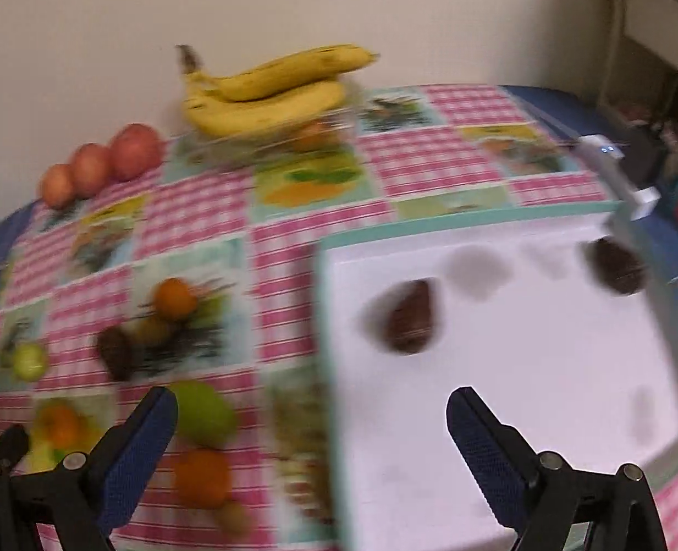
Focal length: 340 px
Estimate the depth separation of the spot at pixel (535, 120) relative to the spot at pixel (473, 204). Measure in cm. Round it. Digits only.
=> 10
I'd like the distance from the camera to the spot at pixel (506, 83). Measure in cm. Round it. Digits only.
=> 43
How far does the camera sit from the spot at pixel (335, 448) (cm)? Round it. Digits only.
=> 15
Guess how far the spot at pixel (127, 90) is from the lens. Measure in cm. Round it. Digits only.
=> 35
